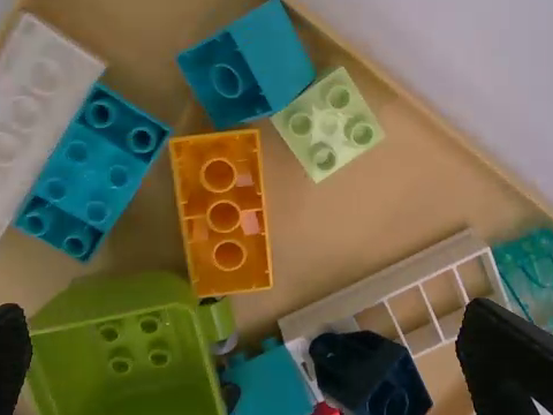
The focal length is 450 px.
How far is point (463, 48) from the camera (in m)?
0.182
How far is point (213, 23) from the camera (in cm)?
17.1
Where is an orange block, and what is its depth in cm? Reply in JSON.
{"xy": [221, 212], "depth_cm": 17.4}
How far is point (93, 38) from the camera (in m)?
0.171
